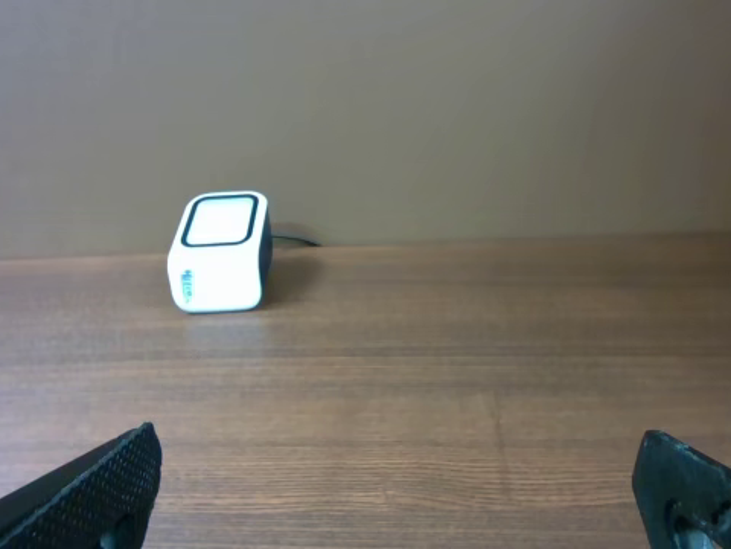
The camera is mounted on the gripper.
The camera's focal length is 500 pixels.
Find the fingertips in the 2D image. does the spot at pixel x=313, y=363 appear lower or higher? Higher.
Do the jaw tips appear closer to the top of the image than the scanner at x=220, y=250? No.
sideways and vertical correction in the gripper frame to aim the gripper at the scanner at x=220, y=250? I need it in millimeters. Left 175 mm, down 109 mm.
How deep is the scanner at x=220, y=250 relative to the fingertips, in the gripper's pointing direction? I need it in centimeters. 37.2 cm.
